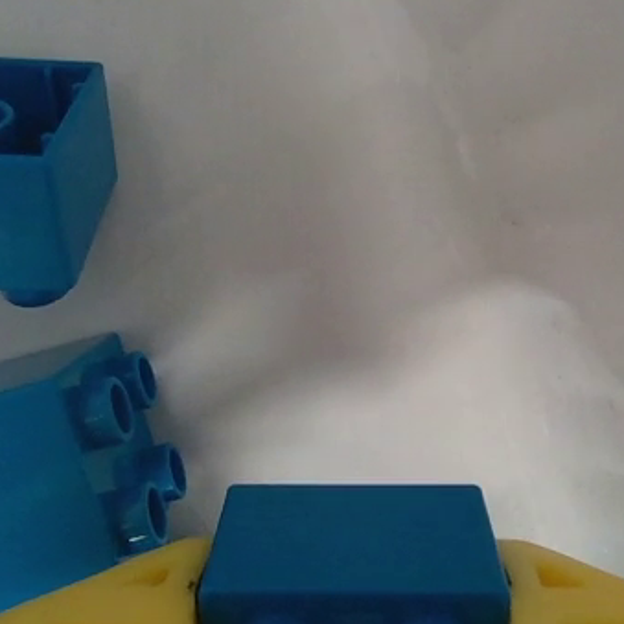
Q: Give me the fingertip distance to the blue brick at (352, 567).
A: 0.020 m
